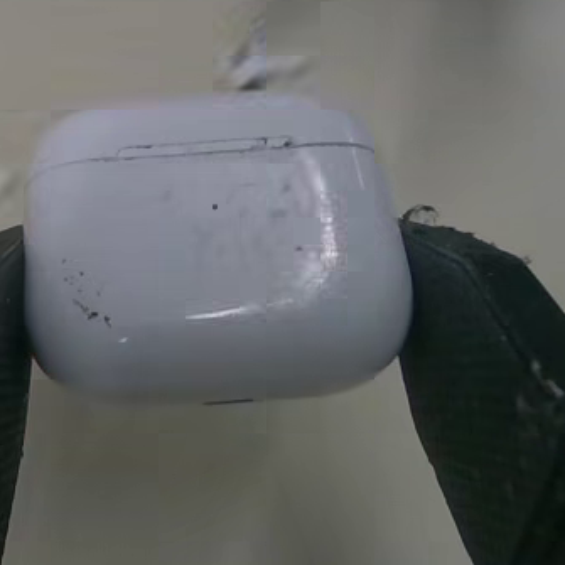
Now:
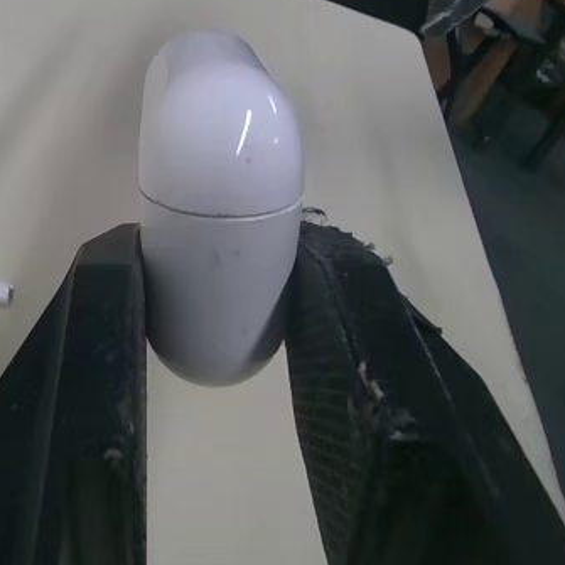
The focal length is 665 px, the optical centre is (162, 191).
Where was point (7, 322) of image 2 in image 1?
[339, 72]
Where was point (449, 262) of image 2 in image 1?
out of view
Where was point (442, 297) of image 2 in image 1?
out of view
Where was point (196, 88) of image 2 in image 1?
moved
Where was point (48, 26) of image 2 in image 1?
out of view
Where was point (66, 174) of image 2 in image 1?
out of view
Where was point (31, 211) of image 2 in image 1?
out of view
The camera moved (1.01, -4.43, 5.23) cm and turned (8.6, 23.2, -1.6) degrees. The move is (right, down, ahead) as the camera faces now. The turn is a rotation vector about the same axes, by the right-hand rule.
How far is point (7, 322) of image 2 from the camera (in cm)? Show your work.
In image 1: (339, 72)
Lens distortion: small
With the camera's turn undone = (339, 72) rotated by (-8.6, -23.2, 1.6) degrees = (66, 177)
Disparity in y = 177 - 322 = -145 px
Pixels from centre = 177 - 191 = -14 px
Depth = (focal length * move down - pixels from centre * move ahead) / disparity = (665 * (-4.43) - (-14) * 5.23) / (-145) = (-2945.95 - (-73.22)) / (-145) = -2872.73 / (-145) = 19.8 cm
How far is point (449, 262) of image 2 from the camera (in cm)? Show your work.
In image 1: out of view, so can't triangulate
Estimated depth: about 30.0 cm
